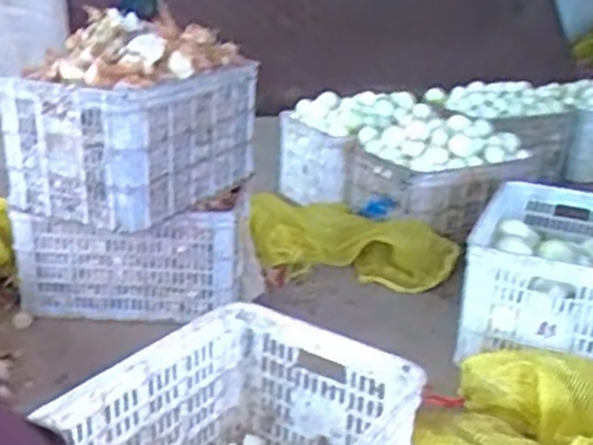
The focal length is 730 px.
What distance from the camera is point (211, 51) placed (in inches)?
68.83

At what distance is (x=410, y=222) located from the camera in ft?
6.176

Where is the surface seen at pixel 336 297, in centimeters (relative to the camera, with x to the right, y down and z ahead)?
(9.8, 18.4, 180.2)

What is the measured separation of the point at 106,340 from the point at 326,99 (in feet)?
3.601

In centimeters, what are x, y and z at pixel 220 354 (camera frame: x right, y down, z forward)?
(-12.5, 21.5, 119.4)

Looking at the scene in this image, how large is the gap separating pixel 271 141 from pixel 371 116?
457 millimetres

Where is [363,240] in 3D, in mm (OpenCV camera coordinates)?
(178, 47, 1930)

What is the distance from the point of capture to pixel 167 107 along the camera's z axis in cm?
147.7

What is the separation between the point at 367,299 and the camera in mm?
1803

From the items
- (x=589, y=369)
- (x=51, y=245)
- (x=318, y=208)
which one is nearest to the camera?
(x=589, y=369)

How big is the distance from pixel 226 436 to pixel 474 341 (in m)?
0.540

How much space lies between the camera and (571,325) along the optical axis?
4.466 feet

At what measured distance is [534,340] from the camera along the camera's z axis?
4.613ft

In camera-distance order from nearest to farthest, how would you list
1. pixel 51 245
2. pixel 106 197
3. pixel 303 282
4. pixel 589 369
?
pixel 589 369 → pixel 106 197 → pixel 51 245 → pixel 303 282

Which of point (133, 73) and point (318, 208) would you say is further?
point (318, 208)

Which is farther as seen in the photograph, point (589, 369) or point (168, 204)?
point (168, 204)

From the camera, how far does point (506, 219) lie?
1.701m

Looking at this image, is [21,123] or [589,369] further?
[21,123]

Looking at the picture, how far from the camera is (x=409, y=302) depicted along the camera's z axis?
1.769 metres

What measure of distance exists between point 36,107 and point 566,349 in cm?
114.8

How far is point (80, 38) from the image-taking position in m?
1.590

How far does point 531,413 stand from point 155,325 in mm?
867

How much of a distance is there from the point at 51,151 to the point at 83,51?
0.214m
